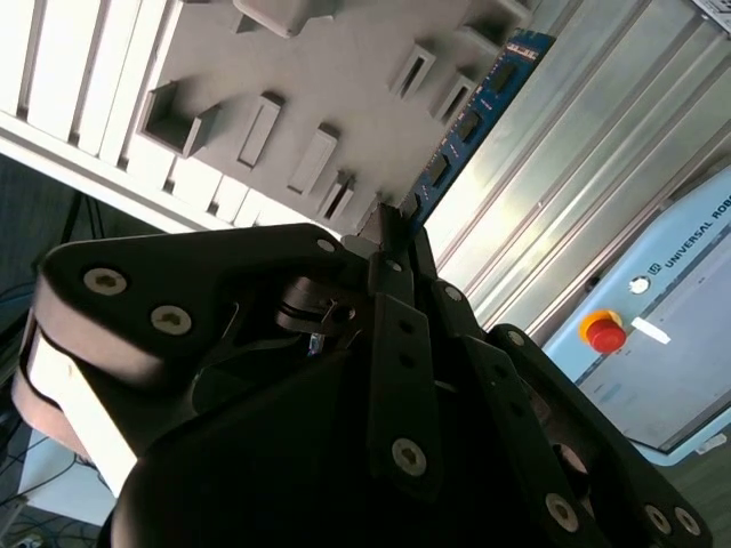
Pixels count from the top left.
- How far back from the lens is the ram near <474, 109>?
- 14.3 centimetres from the camera.
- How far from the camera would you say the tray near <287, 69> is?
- About 32.2 centimetres from the camera.
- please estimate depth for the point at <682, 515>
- Maybe 8.9 centimetres.
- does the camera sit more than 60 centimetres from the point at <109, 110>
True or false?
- False
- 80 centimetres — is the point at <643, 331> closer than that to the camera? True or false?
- True
